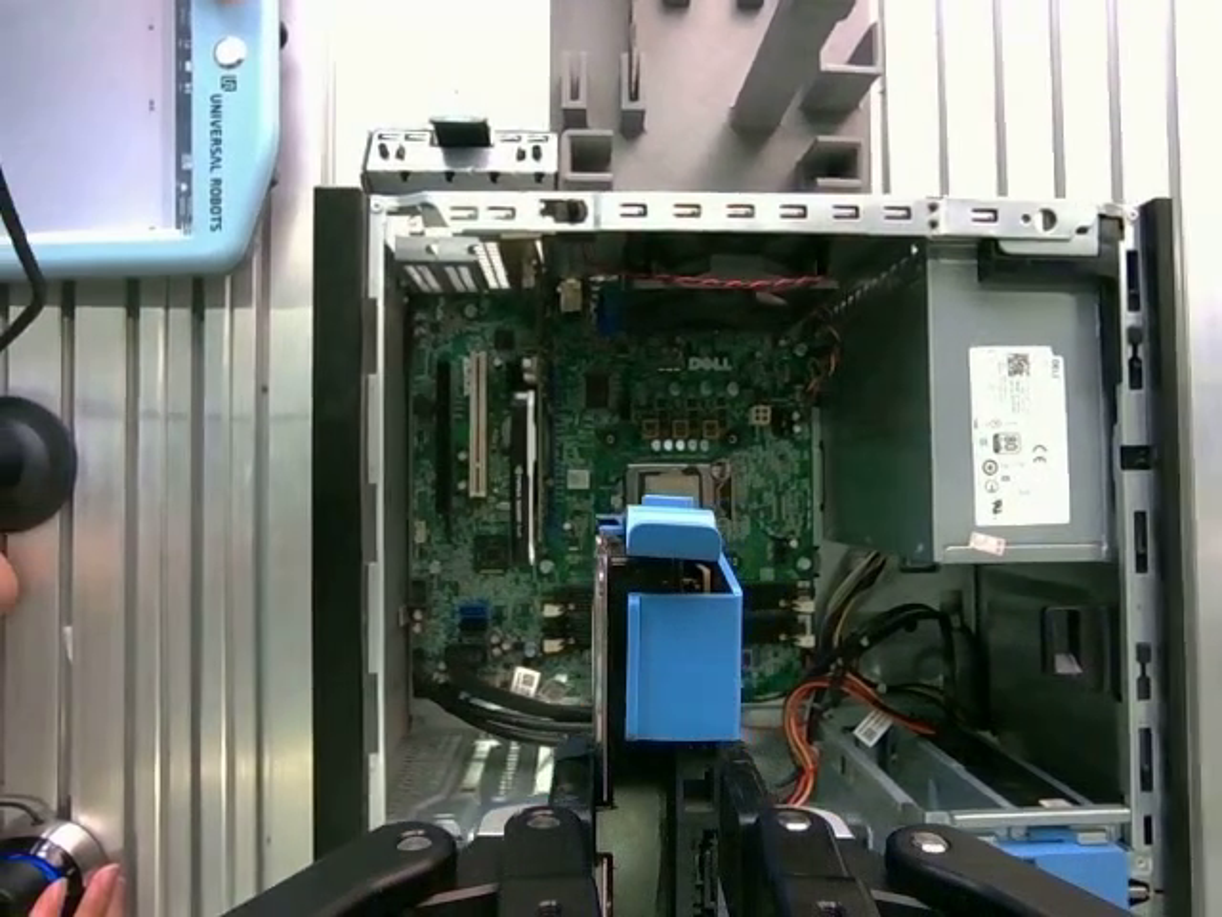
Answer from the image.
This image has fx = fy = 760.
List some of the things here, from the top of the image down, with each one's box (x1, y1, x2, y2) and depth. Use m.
metal slot bracket: [363, 122, 559, 195]; 0.343 m
green motherboard: [409, 285, 819, 703]; 0.389 m
black round knob: [0, 395, 76, 533]; 0.451 m

